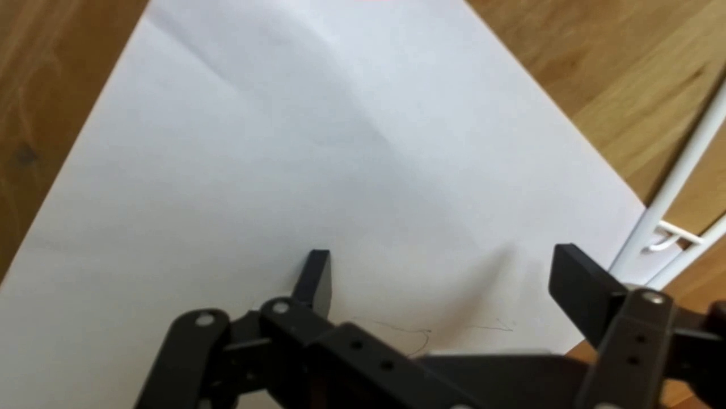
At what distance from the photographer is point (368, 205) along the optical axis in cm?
15.1

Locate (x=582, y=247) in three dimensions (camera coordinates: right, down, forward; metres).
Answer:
(0.106, 0.020, 0.202)

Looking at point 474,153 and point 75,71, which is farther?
point 474,153

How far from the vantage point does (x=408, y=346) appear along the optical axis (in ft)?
0.708

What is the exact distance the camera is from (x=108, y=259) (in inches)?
5.46

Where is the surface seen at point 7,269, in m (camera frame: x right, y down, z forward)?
(-0.113, 0.020, 0.132)

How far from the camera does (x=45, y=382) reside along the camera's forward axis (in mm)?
167

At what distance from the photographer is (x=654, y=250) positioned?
214 millimetres

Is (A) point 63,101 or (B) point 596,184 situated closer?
(A) point 63,101

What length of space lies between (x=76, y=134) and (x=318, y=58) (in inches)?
2.70

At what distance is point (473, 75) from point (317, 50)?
0.164 feet

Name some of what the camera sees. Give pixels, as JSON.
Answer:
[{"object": "white wire stand", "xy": [675, 176]}]

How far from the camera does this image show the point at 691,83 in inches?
6.10

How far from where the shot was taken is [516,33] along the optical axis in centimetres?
12.5

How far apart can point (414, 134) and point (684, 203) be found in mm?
153

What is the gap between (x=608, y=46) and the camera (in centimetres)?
13.5

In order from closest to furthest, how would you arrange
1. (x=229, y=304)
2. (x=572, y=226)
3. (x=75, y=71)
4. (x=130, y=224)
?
1. (x=75, y=71)
2. (x=130, y=224)
3. (x=229, y=304)
4. (x=572, y=226)

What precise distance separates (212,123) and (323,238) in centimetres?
5.8
